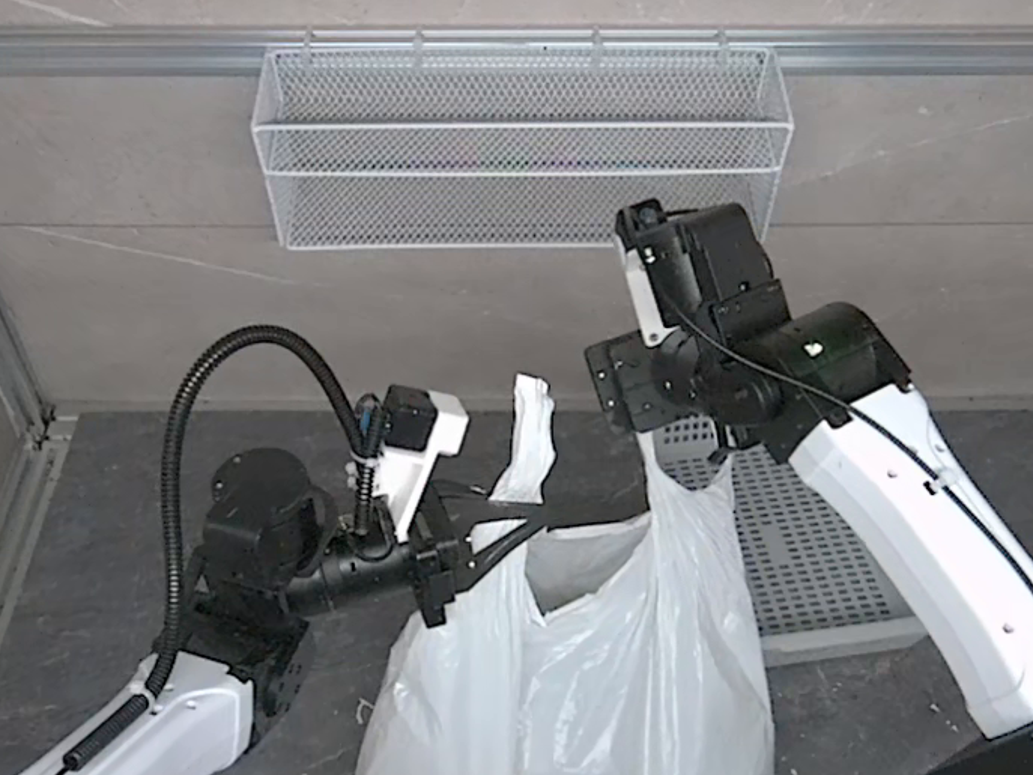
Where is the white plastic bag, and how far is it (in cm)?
(582, 714), 82.0 cm
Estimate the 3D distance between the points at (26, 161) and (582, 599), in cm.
67.8
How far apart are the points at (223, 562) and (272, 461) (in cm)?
6.5
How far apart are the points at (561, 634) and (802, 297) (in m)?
0.53
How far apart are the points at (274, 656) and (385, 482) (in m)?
0.13
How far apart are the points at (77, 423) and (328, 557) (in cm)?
67.5
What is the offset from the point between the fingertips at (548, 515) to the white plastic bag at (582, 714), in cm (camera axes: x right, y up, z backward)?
2.9, -14.9, -7.8
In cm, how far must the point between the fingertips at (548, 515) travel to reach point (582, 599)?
10.4
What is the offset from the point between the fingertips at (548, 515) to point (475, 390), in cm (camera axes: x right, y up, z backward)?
-4.7, 7.9, 5.8
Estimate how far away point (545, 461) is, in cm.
70.4
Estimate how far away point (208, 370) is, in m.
0.57
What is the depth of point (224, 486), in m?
0.63
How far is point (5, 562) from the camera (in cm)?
113.2
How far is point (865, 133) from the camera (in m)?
1.02
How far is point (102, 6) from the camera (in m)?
0.92
